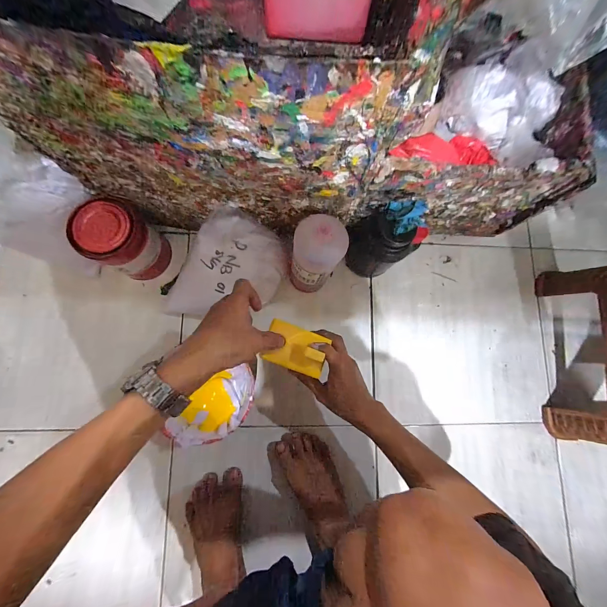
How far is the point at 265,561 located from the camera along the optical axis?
1.628 feet

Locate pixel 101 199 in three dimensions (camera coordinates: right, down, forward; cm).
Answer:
(-33.3, -17.2, 44.9)

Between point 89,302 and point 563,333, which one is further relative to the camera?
point 563,333

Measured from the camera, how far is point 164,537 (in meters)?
0.501

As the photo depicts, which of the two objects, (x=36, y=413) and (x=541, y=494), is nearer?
(x=36, y=413)

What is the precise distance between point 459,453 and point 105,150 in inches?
30.59

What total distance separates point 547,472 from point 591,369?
234mm

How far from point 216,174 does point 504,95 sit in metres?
0.438

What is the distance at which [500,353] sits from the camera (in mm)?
605

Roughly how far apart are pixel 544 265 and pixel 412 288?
0.331 metres

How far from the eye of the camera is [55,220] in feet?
1.622

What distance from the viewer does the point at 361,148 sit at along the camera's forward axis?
30.8 centimetres

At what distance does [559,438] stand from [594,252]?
1.486 ft

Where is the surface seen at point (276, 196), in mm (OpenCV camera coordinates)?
(-41, -161, 412)

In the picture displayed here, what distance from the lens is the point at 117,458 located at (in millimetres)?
200

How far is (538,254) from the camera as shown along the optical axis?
65.2 centimetres

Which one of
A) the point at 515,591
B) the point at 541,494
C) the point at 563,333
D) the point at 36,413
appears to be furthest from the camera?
the point at 563,333

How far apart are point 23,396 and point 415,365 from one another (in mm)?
772

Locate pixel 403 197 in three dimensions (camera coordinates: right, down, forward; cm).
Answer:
(17.2, -18.1, 46.8)

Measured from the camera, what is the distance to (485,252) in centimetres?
62.0

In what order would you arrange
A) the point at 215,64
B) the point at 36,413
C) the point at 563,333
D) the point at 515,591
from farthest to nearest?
the point at 563,333, the point at 36,413, the point at 215,64, the point at 515,591

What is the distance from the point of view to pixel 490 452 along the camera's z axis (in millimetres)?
560

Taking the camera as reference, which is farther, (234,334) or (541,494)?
(541,494)
